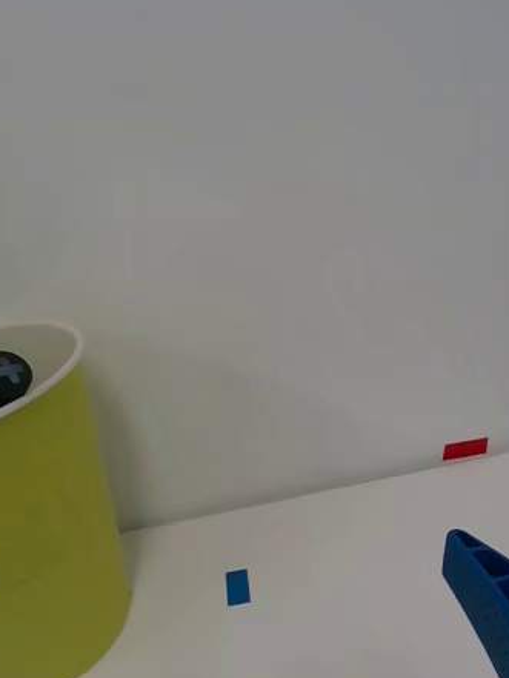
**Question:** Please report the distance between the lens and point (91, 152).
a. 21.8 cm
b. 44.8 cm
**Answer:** b

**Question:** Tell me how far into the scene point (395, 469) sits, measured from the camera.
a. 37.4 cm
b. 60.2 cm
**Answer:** b

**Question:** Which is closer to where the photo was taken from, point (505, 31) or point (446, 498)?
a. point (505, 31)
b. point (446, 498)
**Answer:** a

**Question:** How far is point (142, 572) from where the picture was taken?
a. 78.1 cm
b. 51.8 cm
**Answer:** b

